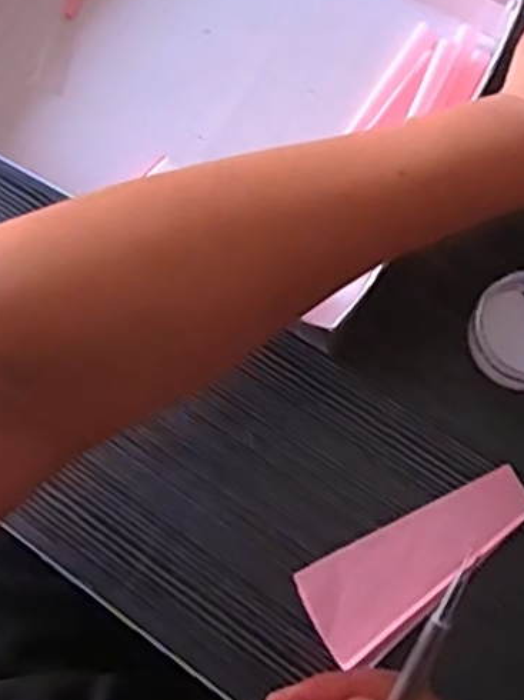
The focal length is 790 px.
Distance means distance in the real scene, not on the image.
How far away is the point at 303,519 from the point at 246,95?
0.220 m

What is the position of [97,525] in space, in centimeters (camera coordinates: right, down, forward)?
(-7.2, 7.4, 37.3)

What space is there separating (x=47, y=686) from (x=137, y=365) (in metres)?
0.211

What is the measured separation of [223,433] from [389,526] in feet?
0.279

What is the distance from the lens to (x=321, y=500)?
1.238ft

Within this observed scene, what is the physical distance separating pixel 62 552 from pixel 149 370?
0.467 feet

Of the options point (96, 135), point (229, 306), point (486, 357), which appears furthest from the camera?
point (96, 135)

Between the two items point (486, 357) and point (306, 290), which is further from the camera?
point (486, 357)

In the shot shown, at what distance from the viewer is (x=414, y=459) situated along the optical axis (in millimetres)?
377

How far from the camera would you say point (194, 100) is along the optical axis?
0.422m

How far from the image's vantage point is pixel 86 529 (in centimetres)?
37.2

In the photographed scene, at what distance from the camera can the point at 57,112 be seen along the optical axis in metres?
0.422

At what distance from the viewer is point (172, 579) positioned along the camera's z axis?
1.232 feet

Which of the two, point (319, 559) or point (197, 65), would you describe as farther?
point (197, 65)

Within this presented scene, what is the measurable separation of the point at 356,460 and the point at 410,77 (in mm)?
201

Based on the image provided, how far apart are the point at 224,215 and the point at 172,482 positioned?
0.537ft

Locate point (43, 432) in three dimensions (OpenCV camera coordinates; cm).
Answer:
(-6.4, 2.3, 24.5)

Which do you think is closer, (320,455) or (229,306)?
(229,306)

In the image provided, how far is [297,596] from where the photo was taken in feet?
1.207

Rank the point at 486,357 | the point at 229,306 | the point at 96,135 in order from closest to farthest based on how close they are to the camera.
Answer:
the point at 229,306
the point at 486,357
the point at 96,135

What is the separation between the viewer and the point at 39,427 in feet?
0.795

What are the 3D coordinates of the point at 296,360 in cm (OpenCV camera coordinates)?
(1.6, 0.4, 38.0)

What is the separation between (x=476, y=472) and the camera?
37.3 cm
